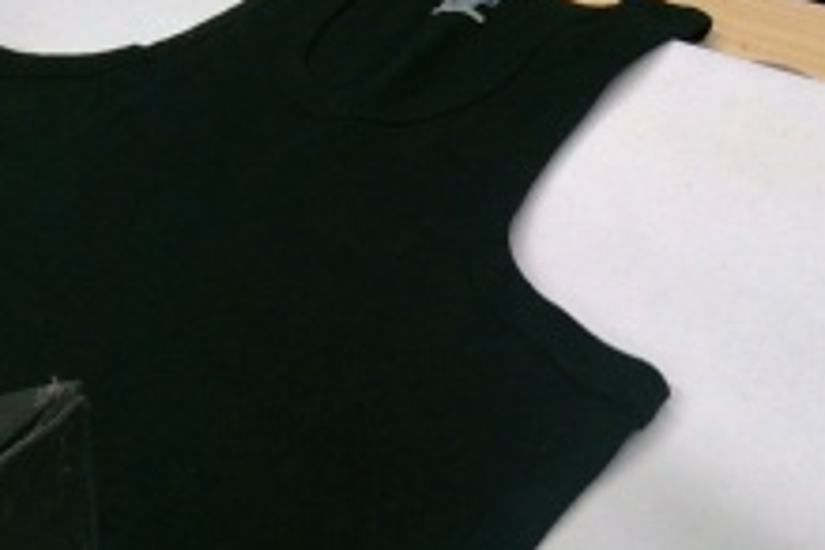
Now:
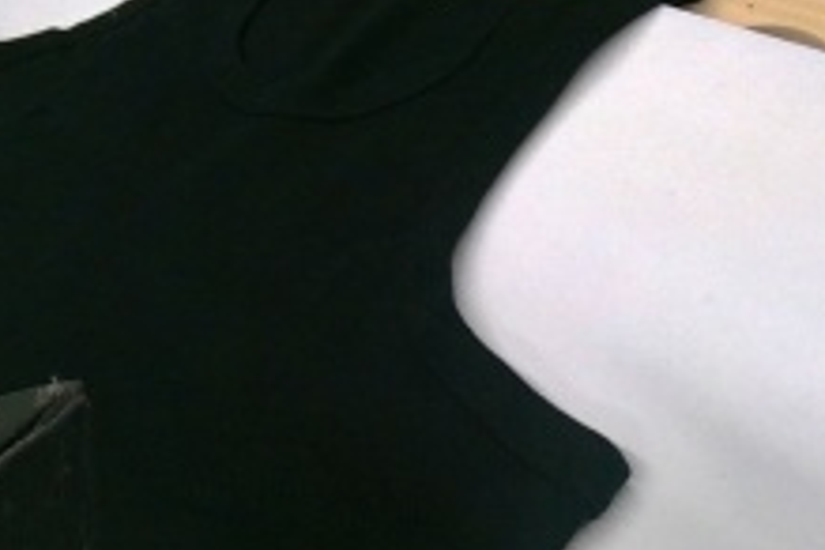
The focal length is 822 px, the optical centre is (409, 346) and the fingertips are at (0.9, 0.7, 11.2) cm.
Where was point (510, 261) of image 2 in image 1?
[559, 235]
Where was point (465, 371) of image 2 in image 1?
[528, 315]
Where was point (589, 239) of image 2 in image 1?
[624, 219]
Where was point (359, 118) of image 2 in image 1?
[419, 122]
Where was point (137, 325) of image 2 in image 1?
[234, 281]
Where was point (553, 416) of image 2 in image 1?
[605, 350]
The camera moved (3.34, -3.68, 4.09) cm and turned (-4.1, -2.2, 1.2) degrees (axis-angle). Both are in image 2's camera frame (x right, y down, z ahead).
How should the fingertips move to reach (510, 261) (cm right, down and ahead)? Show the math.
Same point in image 1: (559, 235)
Lens distortion: small
Corrected for the turn = (559, 235) rotated by (4.1, 2.2, -1.2) degrees = (591, 170)
Shift in y = 170 - 261 = -91 px
Pixels from centre = 170 - 346 = -176 px
Depth = (focal length * move down - pixels from centre * move ahead) / shift = (822 * (-3.68) - (-176) * 4.09) / (-91) = (-3024.96 - (-719.84)) / (-91) = -2305.12 / (-91) = 25.3 cm
Right of the camera = (x - centre x) * depth / focal length = (510 - 409) * 25.3 / 822 = 3.1 cm
Down from the camera = (y - centre y) * depth / focal length = (261 - 346) * 25.3 / 822 = -2.6 cm
Offset = (right, down, depth) - fingertips = (3.1, -2.6, 25.3) - (0.9, 0.7, 11.2) = (2.2, -3.3, 14.1) cm
Between the fingers? no
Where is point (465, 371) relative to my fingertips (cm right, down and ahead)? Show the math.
Same point in image 1: (528, 315)
Lens distortion: small
Corrected for the turn = (528, 315) rotated by (4.1, 2.2, -1.2) degrees = (560, 253)
Shift in y = 253 - 371 = -118 px
Pixels from centre = 253 - 346 = -93 px
Depth = (focal length * move down - pixels from centre * move ahead) / shift = (822 * (-3.68) - (-93) * 4.09) / (-118) = (-3024.96 - (-380.37)) / (-118) = -2644.59 / (-118) = 22.4 cm
Right of the camera = (x - centre x) * depth / focal length = (465 - 409) * 22.4 / 822 = 1.5 cm
Down from the camera = (y - centre y) * depth / focal length = (371 - 346) * 22.4 / 822 = 0.7 cm
Offset = (right, down, depth) - fingertips = (1.5, 0.7, 22.4) - (0.9, 0.7, 11.2) = (0.6, 0.0, 11.2) cm
Between the fingers? no
